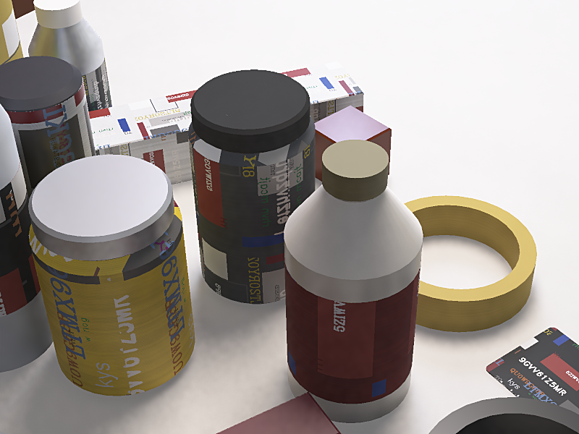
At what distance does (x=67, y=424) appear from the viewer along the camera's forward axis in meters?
0.509

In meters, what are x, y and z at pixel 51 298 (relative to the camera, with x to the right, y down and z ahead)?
(-0.118, 0.040, 0.487)

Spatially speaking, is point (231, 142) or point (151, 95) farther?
point (151, 95)

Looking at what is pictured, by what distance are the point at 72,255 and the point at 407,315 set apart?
16.2 cm

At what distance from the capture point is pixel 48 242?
0.464 meters

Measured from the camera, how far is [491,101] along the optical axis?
0.744 meters

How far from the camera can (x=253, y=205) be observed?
523 millimetres

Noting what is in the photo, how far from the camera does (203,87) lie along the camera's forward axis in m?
0.531

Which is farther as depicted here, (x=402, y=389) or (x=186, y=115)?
(x=186, y=115)

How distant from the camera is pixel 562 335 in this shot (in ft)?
1.810

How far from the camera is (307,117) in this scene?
51.9 cm

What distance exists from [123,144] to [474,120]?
260 millimetres

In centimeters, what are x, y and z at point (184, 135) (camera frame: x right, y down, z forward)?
(-6.9, -5.4, 64.9)

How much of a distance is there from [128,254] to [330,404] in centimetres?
12.9

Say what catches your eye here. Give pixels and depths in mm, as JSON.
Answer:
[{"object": "bottle", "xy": [352, 287], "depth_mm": 447}]

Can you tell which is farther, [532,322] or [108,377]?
[532,322]

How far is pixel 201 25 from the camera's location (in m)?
0.847

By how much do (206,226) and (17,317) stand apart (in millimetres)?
112
